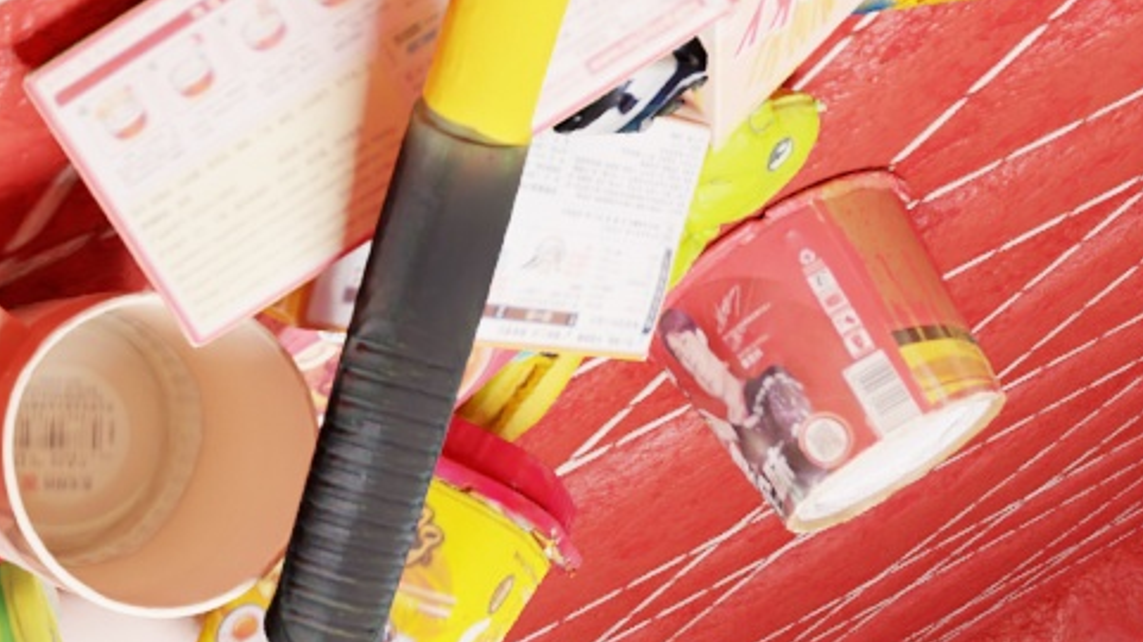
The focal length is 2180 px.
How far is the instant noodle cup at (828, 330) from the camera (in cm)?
93.8
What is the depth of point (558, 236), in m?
0.595
